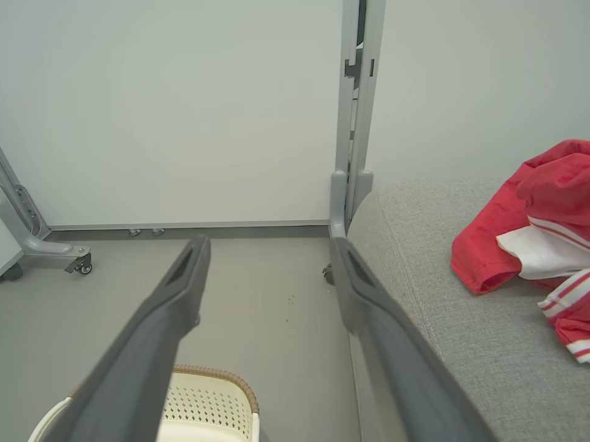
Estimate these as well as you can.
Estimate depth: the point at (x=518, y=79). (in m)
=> 0.706 m
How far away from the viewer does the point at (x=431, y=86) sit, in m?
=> 0.713 m
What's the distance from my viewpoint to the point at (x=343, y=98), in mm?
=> 728 mm
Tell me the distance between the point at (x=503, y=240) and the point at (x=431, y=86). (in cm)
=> 51.7 cm
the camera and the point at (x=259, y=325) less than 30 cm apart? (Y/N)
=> N
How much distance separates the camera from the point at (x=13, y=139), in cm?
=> 74.8 cm
